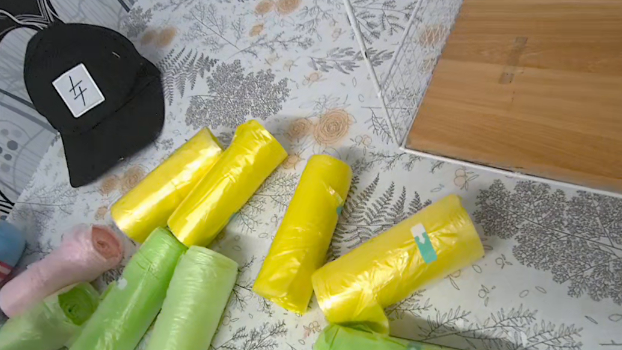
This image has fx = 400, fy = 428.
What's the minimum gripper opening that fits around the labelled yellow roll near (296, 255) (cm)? ~4.5 cm
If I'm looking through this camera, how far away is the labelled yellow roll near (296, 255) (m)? ~0.343 m
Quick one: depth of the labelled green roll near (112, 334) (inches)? ~15.2 in
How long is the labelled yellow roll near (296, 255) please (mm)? ~131 mm
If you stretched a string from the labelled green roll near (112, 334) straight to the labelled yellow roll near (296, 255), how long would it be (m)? ~0.200 m
